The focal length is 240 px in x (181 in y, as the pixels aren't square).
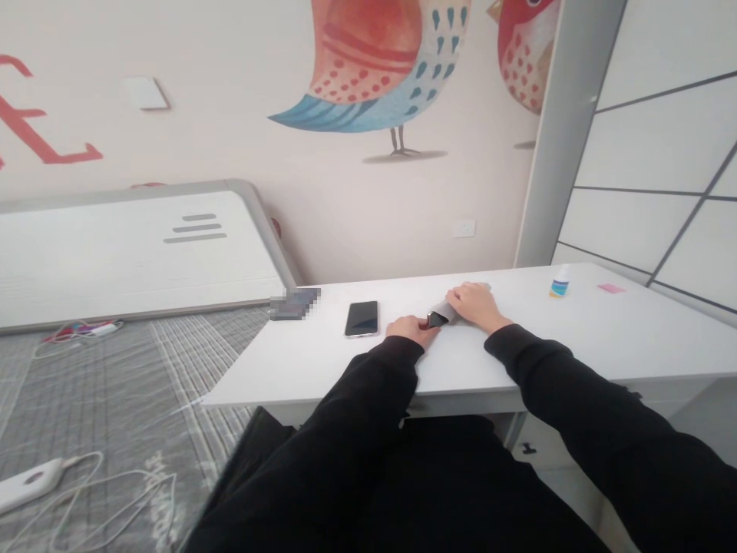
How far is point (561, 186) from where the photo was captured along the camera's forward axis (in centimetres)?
75.3

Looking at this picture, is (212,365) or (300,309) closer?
(300,309)

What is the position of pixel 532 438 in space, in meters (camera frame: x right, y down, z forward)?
(0.379, 0.502, 0.513)

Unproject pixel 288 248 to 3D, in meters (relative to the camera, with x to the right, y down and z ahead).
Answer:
(-0.335, -0.159, 1.087)

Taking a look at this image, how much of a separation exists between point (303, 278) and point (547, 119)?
45.12 inches

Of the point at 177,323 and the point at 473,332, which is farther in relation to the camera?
the point at 177,323

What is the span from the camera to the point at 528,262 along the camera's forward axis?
3.270 feet

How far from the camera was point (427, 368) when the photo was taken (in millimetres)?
387

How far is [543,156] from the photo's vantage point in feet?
2.535

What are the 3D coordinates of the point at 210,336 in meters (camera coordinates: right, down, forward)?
(-0.531, 0.273, 0.895)

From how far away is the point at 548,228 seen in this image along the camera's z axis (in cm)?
85.3

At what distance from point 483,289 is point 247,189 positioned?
81.9 centimetres

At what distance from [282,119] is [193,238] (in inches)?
22.78

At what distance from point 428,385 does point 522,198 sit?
1001mm

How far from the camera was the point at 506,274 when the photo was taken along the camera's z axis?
2.148 ft

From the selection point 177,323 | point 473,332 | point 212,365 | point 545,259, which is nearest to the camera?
point 473,332

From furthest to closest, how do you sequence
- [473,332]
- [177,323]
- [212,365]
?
[177,323]
[212,365]
[473,332]

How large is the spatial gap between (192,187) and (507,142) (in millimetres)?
1085

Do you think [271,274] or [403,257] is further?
[403,257]

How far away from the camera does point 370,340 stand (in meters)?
0.478

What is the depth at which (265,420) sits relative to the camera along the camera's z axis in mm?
552

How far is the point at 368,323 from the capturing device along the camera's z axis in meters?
0.531

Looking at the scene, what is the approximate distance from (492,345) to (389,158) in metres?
0.869
